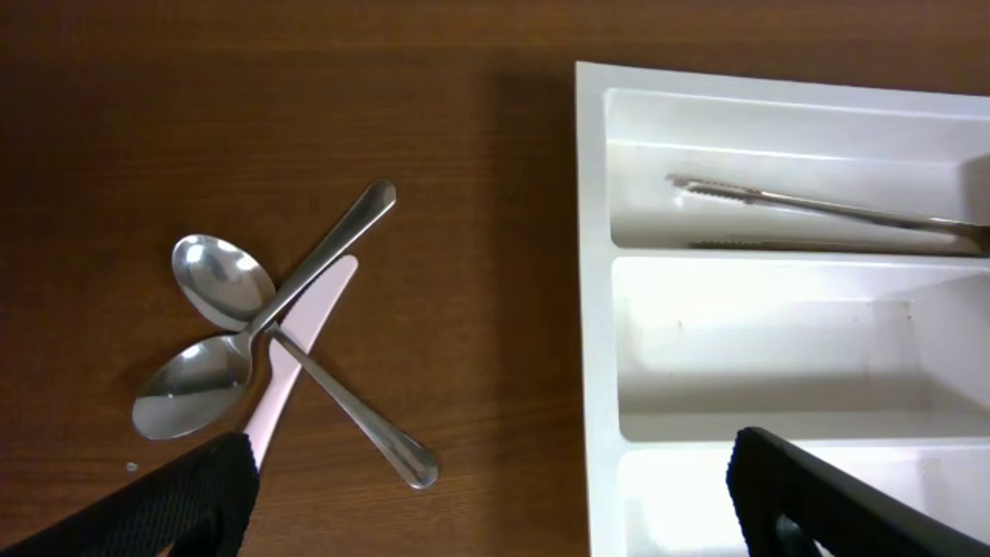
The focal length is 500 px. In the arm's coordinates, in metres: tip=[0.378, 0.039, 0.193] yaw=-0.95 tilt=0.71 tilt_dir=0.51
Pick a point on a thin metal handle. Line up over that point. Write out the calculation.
Thin metal handle: pixel (410, 458)
Where the gripper would land: (461, 424)
Offset right in the picture ≈ -0.028 m
Offset up in the picture ≈ -0.019 m
Picture right, in the arm's axes = (cos(yaw), sin(yaw)) = (cos(-0.95), sin(-0.95)) = (0.582, -0.813)
Picture up, in the arm's axes = (-sin(yaw), cos(yaw)) = (0.813, 0.582)
Move = offset right * picture right + offset up * picture up = -0.028 * (0.582, -0.813) + (-0.019) * (0.813, 0.582) = (-0.032, 0.012) m
New position = tip + move = (0.378, 0.039) + (-0.032, 0.012) = (0.346, 0.051) m
Distance to move = sqrt((-0.032)^2 + 0.012^2) = 0.034 m
Lined up to begin with (within 0.02 m)? 0.034 >= 0.02, so no
